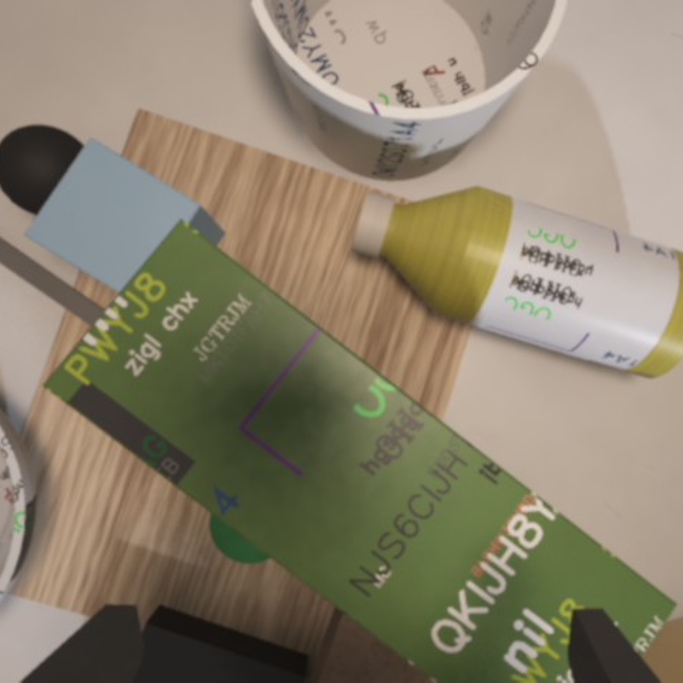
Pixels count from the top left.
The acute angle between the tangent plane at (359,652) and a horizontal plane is 0 deg.
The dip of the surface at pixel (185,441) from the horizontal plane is 0 deg.
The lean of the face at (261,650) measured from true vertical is 0 deg.
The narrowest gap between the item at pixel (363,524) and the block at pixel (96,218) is 2.3 centimetres.
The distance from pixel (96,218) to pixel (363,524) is 17.7 centimetres.
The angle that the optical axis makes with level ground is 88 deg.
